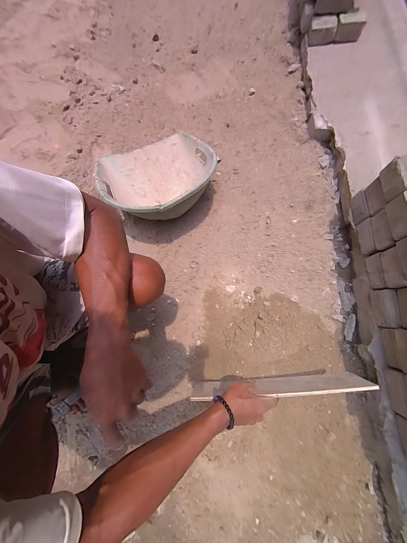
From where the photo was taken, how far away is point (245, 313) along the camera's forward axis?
0.594 m

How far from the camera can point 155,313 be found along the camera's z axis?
0.631 metres

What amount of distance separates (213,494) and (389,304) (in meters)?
0.709

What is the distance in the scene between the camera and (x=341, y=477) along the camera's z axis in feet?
1.614

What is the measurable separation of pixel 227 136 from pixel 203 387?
94.0cm

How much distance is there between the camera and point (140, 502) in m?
0.256

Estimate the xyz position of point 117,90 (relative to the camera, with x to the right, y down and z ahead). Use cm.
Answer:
(-38.3, -80.7, 81.9)

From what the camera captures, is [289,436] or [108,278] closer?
[108,278]

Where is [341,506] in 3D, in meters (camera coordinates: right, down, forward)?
(0.361, 0.614, 0.481)

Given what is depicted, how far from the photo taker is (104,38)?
0.860 m

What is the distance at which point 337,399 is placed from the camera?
533mm

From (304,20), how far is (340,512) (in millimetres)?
1831

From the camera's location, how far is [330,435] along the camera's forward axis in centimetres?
50.6

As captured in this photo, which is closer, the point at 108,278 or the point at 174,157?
the point at 108,278

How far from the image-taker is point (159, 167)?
0.734 m

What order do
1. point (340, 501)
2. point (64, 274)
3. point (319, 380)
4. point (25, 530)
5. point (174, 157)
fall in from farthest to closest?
point (174, 157)
point (340, 501)
point (319, 380)
point (64, 274)
point (25, 530)

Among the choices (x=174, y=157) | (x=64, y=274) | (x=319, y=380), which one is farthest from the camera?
(x=174, y=157)

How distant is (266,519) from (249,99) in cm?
148.4

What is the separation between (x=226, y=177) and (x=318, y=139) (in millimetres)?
446

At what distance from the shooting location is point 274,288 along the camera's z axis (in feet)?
2.147

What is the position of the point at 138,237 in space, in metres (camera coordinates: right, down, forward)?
(-0.244, -0.127, 0.687)

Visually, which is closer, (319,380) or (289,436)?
(319,380)

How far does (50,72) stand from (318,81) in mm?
1192
